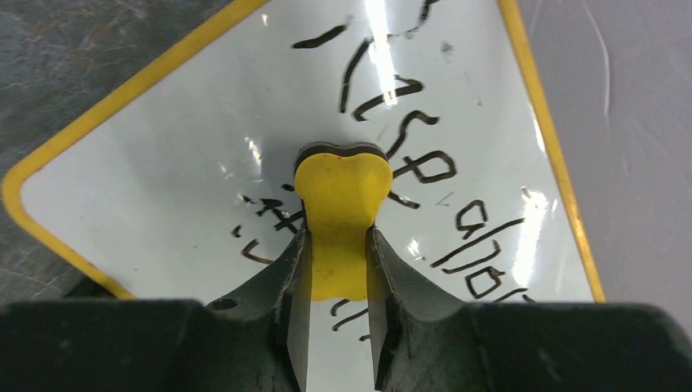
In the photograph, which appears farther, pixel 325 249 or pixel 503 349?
pixel 325 249

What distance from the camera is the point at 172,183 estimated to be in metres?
0.15

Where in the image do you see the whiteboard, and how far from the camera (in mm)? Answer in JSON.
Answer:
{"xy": [204, 188], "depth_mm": 152}

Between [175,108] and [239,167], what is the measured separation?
0.109 ft

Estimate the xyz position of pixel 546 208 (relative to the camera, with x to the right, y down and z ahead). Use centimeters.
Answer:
(10.0, 0.6, 17.3)

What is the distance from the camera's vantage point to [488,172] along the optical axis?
16.0cm

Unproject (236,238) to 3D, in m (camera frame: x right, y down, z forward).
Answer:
(-0.050, 0.019, 0.164)

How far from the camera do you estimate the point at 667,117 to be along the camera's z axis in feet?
0.65

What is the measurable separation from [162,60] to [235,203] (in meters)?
0.06

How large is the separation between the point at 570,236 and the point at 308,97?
0.497 ft

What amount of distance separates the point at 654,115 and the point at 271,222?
224 millimetres

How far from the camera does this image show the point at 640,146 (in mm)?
212

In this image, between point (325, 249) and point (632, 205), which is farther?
point (632, 205)

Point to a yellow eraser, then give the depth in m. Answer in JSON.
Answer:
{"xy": [339, 192], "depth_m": 0.136}

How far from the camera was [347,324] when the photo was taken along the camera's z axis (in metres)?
0.20

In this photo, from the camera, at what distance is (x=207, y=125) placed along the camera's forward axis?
0.14 m

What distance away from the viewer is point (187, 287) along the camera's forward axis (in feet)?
0.58

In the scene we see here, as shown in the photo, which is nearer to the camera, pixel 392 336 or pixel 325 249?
pixel 392 336

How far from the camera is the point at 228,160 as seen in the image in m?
0.15
